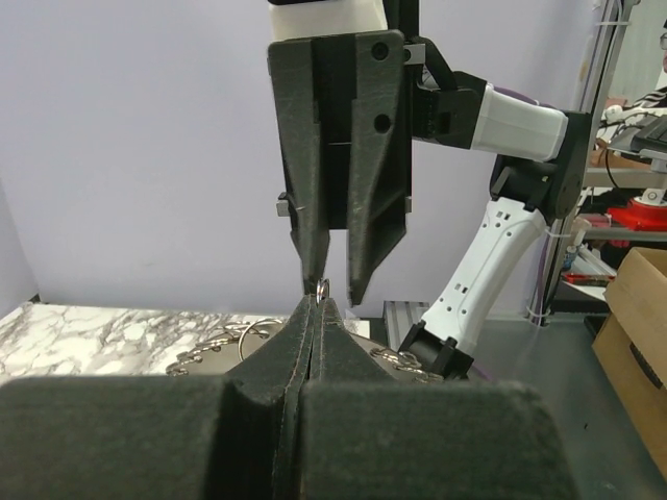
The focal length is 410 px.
(1) What's the distance to the surface at [94, 249] from the camera position? (in mm) A rough figure will do.
Solution: 826 millimetres
(2) The surface at [208, 134] or the surface at [285, 79]: which one is farther away from the camera?
Solution: the surface at [208, 134]
(3) Distance from camera to the surface at [446, 26] minus distance to the surface at [337, 159]: what is it? (in mm) A rough figure will do.
Solution: 406 millimetres
